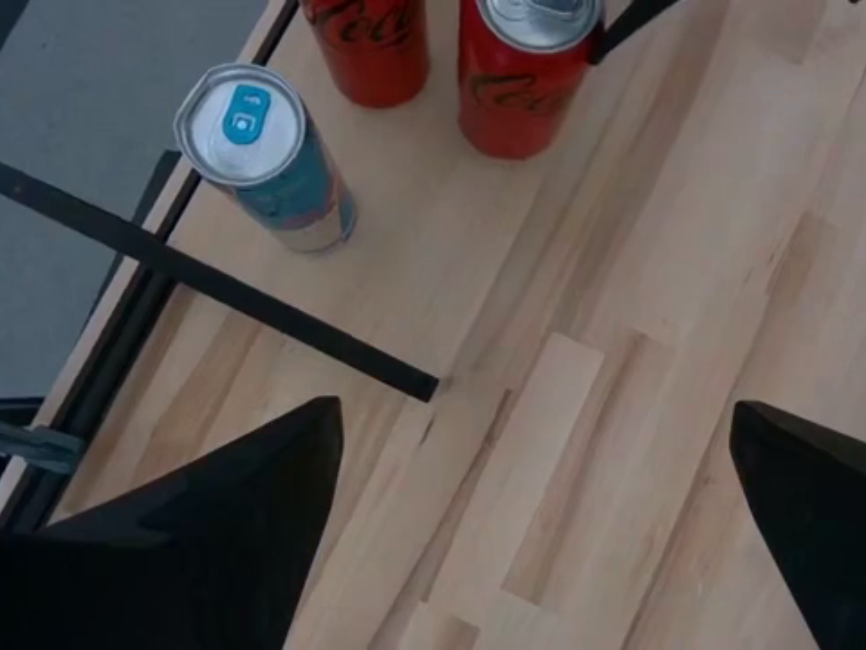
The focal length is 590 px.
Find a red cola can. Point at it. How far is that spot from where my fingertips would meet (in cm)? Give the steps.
Where the fingertips would meet: pixel (554, 433), depth ~ 11.0 cm
Red cola can: pixel (370, 29), depth ~ 29.1 cm
Forward = object depth - fingertip depth = 29.1 - 11.0 = 18.1 cm
Right of the fingertips ~ -7.5 cm
Down from the fingertips ~ -17.0 cm
Distance = sqrt(forward**2 + right**2 + down**2) = sqrt(18.1**2 + (-7.5)**2 + (-17.0)**2) = 25.9 cm
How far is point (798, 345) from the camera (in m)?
0.42
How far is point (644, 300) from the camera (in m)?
0.42
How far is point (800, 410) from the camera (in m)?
0.42
